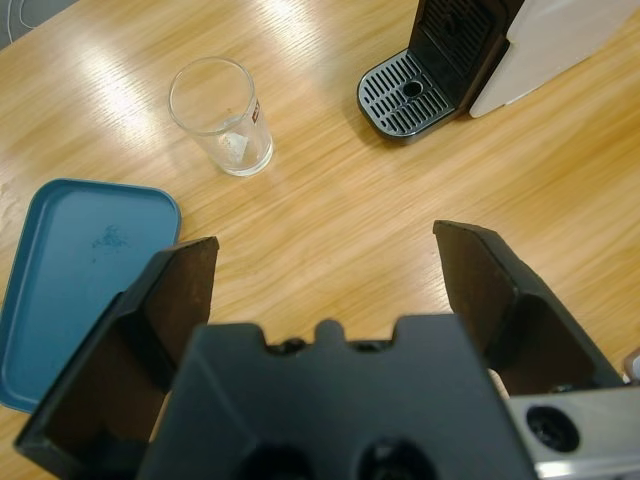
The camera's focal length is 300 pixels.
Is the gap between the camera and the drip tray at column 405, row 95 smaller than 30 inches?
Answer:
yep
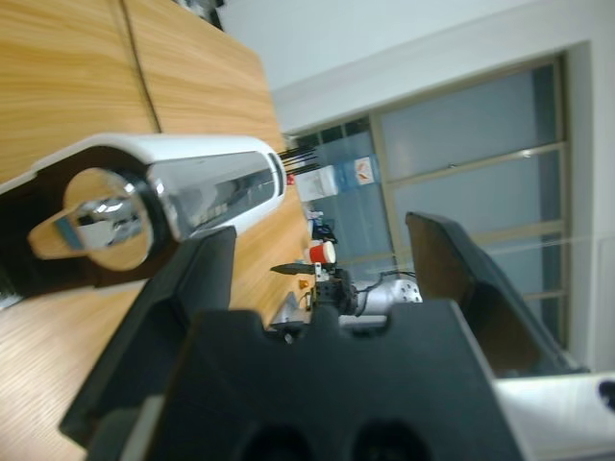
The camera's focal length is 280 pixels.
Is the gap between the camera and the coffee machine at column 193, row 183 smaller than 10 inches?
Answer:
yep
